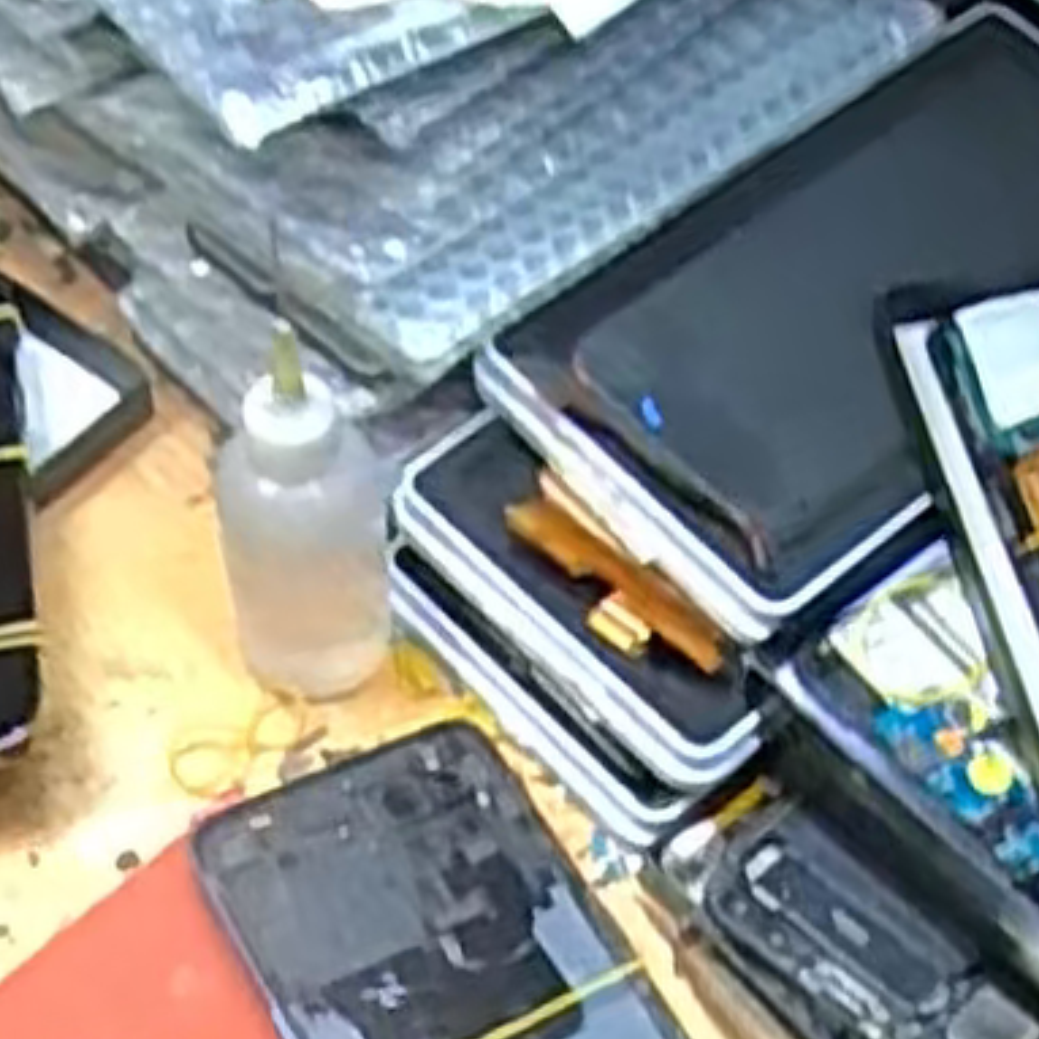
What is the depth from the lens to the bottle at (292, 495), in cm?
40.5
